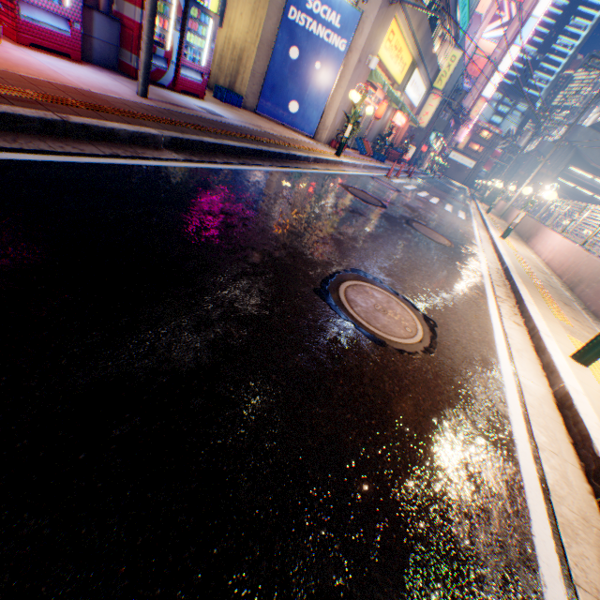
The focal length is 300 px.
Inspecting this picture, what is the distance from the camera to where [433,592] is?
4.47ft

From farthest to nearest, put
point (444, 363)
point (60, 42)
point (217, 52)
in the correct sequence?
point (217, 52)
point (60, 42)
point (444, 363)

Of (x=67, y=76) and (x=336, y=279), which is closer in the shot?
(x=336, y=279)

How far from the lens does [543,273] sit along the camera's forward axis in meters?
9.26

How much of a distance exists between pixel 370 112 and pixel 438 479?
12.0 m

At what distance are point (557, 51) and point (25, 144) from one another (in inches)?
4730

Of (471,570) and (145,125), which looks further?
(145,125)

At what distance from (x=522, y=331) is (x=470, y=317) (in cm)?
113

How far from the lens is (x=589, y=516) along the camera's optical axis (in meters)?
2.11

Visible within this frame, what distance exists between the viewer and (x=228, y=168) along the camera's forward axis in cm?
539

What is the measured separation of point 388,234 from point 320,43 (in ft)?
31.2

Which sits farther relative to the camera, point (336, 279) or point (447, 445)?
point (336, 279)

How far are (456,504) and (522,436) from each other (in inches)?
49.9

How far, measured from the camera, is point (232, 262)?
2.93 metres

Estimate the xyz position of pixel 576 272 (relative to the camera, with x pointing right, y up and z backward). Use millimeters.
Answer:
(7945, 796, -8633)

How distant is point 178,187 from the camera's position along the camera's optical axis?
3818mm

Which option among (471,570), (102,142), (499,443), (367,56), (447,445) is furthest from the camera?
(367,56)

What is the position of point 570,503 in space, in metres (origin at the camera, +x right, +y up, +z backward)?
(1.93, -1.45, -2.14)

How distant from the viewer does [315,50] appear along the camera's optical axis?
11.2m

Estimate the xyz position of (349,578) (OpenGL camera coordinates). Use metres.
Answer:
(0.21, -1.19, -1.28)

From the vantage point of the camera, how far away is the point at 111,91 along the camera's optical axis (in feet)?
18.1

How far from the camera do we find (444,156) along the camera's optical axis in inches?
2457

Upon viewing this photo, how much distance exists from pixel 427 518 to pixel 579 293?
30.0ft
